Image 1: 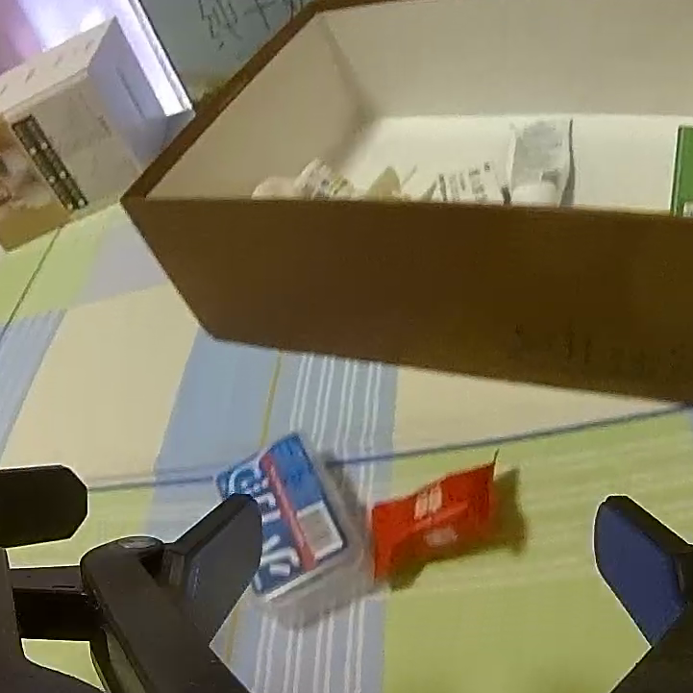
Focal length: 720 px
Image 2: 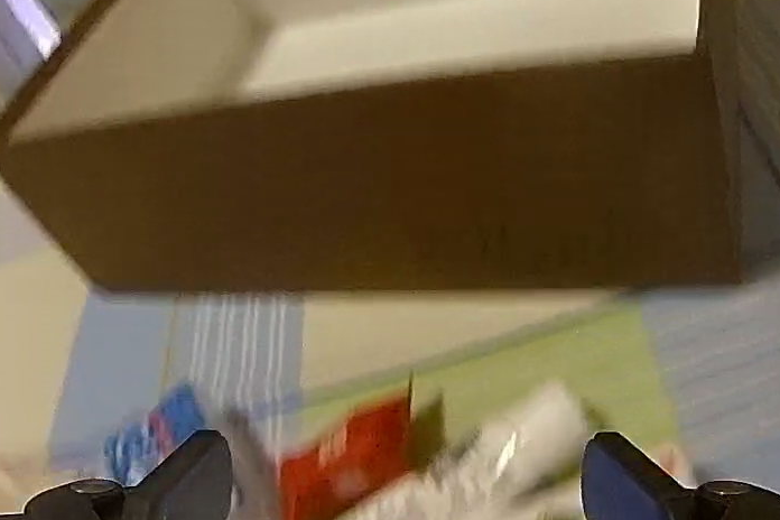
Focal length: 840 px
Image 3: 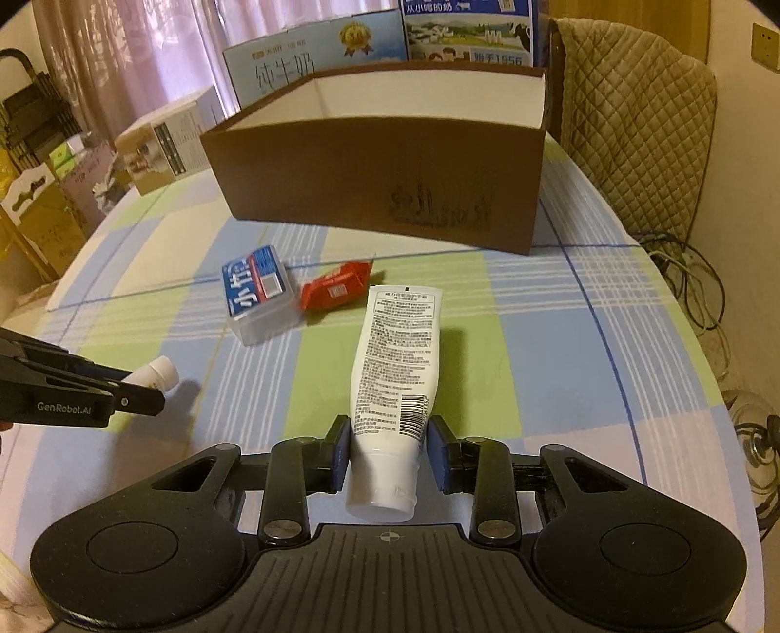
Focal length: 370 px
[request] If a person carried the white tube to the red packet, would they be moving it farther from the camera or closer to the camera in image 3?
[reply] Farther.
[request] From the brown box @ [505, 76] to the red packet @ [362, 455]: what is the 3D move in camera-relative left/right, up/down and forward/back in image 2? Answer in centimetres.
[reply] Left: 4.7 centimeters, down: 12.7 centimeters, forward: 3.4 centimeters.
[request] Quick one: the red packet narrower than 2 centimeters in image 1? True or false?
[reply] False.
